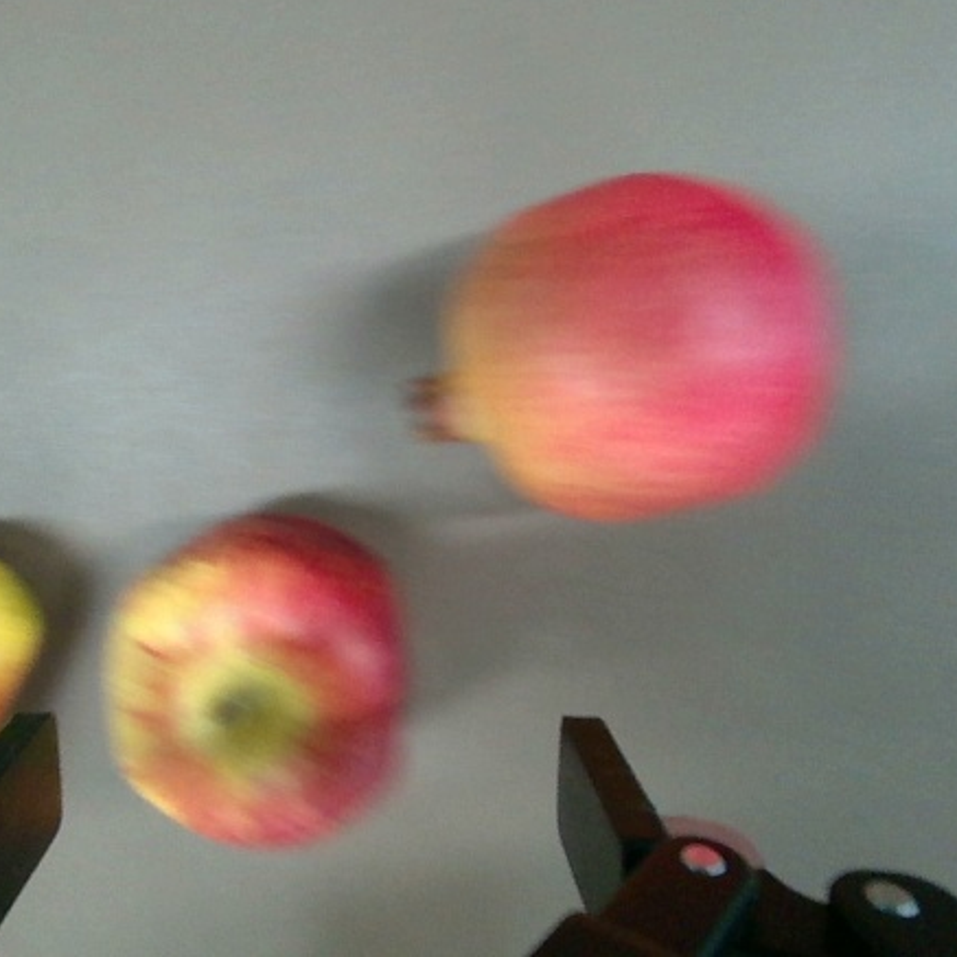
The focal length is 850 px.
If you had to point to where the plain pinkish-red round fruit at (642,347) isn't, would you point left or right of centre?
left
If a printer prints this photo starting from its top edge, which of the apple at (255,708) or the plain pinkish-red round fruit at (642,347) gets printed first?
the plain pinkish-red round fruit
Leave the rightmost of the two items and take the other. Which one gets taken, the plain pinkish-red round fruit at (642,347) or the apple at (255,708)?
the apple
